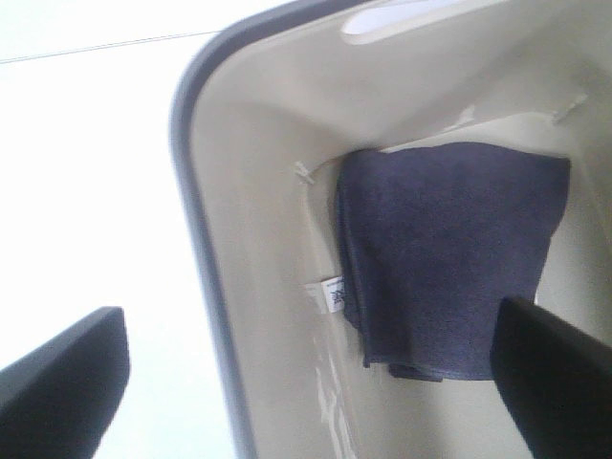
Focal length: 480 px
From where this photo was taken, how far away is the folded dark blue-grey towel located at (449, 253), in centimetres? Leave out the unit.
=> 33.4
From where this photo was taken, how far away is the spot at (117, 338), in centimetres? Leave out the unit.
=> 11.4
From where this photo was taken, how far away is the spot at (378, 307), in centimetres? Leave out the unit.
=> 34.2
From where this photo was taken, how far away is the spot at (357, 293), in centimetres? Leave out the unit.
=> 35.0
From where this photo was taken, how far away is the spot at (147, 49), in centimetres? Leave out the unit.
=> 39.9
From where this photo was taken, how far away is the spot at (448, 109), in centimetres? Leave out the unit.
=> 32.4
